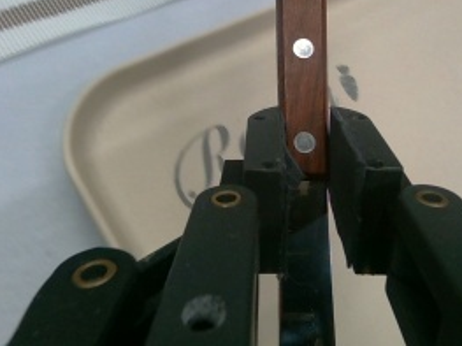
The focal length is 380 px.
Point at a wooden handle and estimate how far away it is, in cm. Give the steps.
Position in the image: (304, 65)
Opposite edges: (278, 52), (326, 51)
Size in pixels = √((326 − 278)² + (52 − 51)²) = 48 px
True size ≈ 1.2 cm
Distance = focal length × true size / size in pixels = 380 × 1.2 / 48 = 9.5 cm
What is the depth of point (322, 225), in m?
0.093
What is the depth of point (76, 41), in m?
0.165
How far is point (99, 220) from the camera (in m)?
0.122
